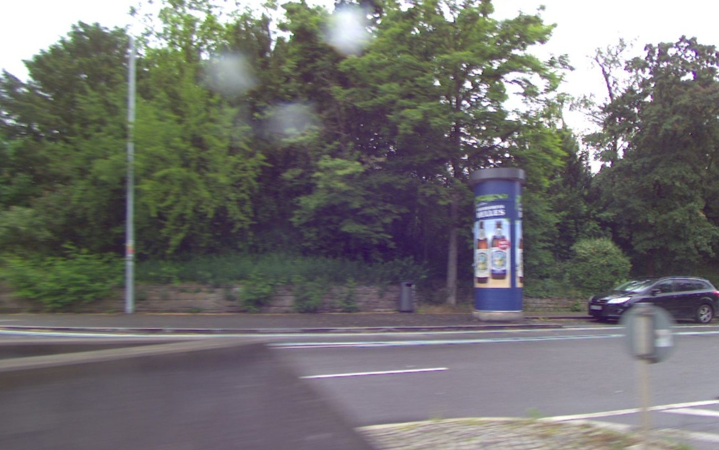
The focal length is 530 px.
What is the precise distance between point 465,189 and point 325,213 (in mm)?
4530

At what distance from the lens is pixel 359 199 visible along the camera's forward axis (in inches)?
698

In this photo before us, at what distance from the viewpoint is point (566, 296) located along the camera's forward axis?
20052mm

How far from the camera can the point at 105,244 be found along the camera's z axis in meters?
17.5

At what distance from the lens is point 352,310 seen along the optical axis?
16.7 meters

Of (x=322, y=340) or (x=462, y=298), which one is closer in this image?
(x=322, y=340)

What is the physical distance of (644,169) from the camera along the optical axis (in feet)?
74.0

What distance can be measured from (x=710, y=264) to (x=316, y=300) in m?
22.3

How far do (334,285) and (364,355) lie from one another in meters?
8.65

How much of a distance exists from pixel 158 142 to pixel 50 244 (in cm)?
475

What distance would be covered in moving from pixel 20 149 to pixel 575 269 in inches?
758

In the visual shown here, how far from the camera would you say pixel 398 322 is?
13312 mm

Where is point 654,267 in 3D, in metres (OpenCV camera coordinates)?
(13.97, 1.93, 24.54)

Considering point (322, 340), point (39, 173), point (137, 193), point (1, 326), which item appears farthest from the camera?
point (39, 173)

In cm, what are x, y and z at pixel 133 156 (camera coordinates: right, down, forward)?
(-604, -175, 1487)

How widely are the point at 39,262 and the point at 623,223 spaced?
850 inches

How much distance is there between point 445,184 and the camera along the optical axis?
17001mm

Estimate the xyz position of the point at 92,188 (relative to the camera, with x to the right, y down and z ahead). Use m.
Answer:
(-7.66, -0.98, 15.95)

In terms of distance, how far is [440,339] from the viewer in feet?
35.2

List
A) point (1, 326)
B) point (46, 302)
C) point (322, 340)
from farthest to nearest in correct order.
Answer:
point (46, 302)
point (1, 326)
point (322, 340)

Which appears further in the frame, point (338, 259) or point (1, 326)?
point (338, 259)

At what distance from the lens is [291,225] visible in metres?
19.6

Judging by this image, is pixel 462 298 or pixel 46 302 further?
pixel 462 298
